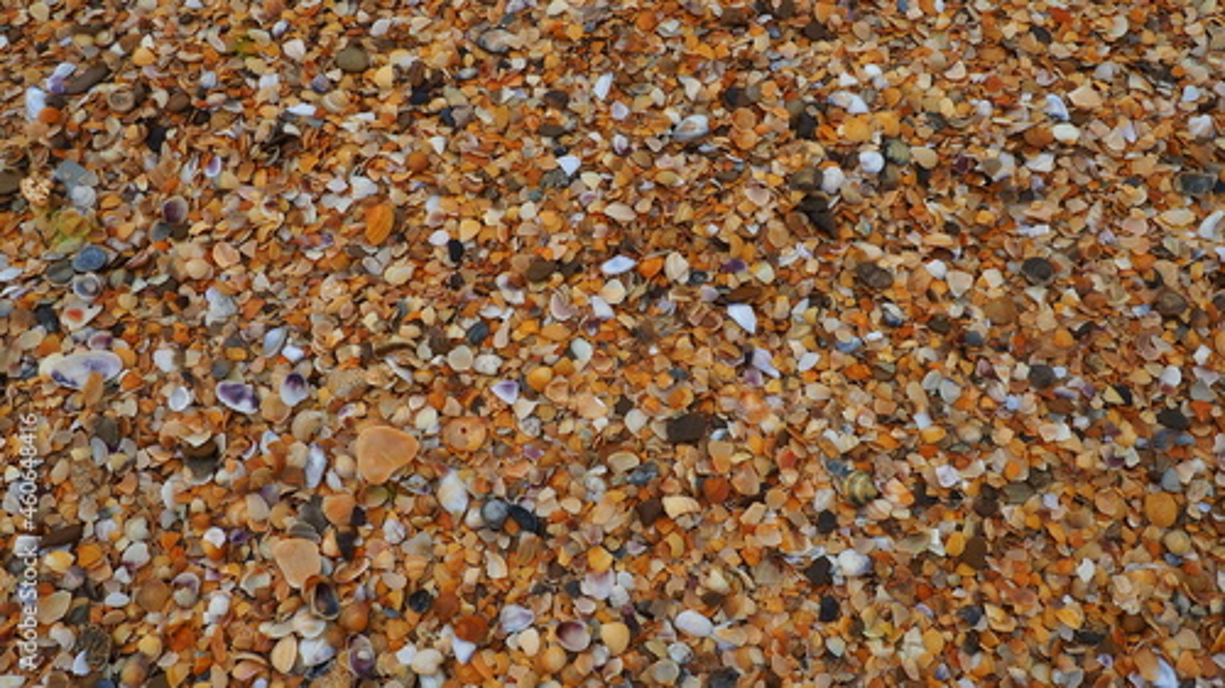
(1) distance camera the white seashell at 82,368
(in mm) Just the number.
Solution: 764
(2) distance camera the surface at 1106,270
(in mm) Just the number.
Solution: 808
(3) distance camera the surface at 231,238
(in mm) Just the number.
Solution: 799
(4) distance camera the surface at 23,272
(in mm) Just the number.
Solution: 797
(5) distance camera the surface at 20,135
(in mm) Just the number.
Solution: 837
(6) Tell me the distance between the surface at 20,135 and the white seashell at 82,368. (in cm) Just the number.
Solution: 16.4
